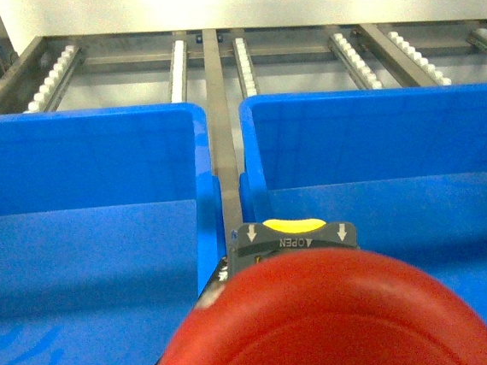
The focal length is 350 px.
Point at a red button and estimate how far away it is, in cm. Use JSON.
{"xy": [331, 320], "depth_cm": 6.7}
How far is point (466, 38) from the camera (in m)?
1.043
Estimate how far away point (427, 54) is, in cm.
103.9
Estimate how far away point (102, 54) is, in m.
0.932
